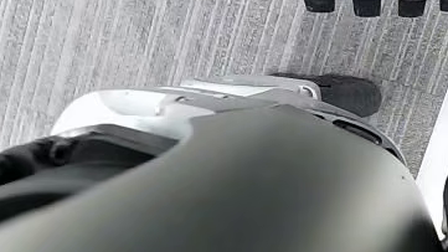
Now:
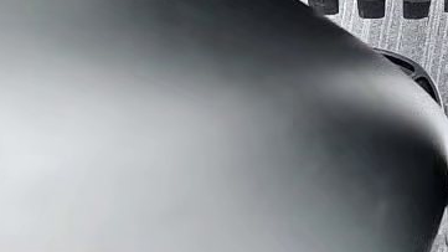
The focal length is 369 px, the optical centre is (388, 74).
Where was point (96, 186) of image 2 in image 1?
out of view
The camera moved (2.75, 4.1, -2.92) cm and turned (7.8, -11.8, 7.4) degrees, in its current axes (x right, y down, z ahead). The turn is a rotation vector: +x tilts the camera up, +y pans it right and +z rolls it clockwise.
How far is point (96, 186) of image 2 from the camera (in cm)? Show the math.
Match in image 1: out of view, so can't triangulate
Depth ≈ 4.1 cm
